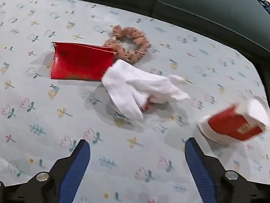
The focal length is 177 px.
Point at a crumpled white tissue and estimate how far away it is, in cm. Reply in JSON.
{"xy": [141, 88], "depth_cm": 22.0}
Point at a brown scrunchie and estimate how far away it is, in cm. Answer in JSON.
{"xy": [131, 43], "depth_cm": 29.1}
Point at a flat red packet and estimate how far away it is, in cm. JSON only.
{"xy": [81, 60], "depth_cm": 23.8}
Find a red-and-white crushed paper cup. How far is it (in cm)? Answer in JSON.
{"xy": [235, 123], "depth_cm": 19.3}
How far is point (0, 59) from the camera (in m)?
0.220
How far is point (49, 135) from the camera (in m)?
0.193
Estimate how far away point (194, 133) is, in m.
0.238
